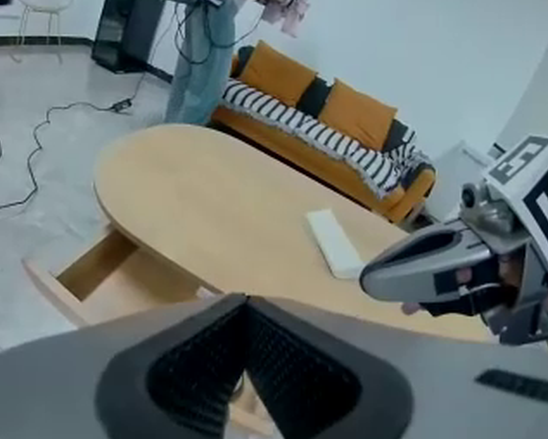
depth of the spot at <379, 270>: 22 centimetres
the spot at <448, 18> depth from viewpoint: 141 centimetres
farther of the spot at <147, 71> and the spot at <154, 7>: the spot at <147, 71>
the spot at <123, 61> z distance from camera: 182 centimetres
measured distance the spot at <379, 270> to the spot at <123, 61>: 257 centimetres
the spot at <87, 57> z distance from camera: 181 centimetres
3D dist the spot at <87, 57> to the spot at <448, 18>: 313 centimetres
